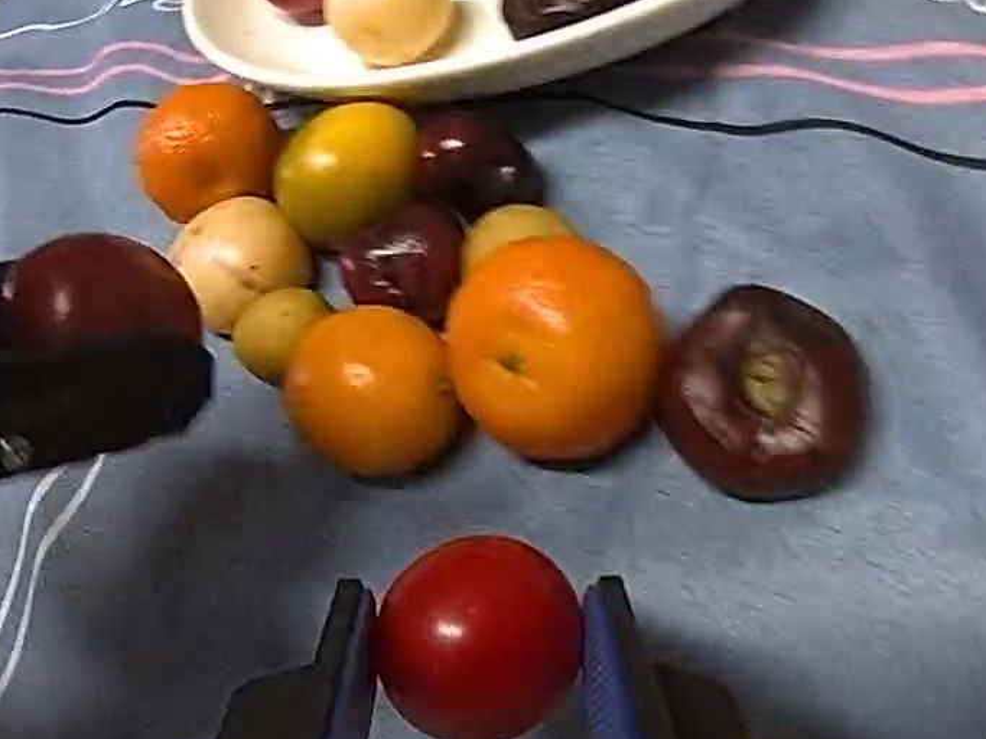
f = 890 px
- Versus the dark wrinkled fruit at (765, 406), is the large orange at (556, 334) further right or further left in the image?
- left
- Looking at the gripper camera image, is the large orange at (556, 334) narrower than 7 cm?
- yes
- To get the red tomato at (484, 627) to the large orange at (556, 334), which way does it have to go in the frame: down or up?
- up
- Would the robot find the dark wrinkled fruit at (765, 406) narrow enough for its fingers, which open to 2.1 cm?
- no
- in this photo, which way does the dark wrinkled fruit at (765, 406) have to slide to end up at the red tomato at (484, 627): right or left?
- left
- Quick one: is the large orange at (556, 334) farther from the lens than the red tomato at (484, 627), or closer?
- farther
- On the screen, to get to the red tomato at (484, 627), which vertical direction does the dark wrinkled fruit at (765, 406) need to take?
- down
